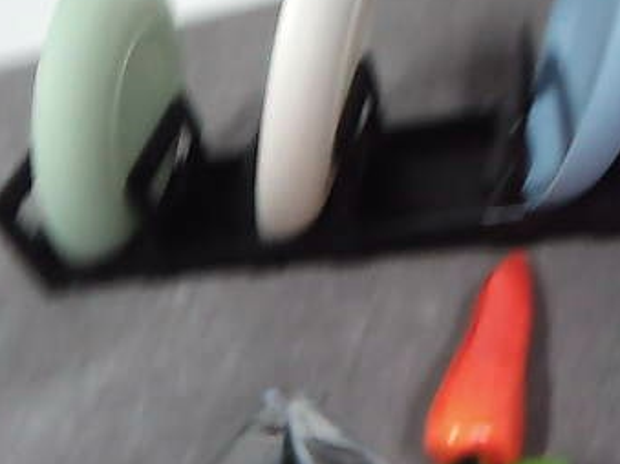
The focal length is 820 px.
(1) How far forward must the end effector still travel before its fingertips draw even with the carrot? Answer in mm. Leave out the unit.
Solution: 168
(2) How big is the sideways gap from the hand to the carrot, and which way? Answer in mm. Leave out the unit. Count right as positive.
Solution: 75
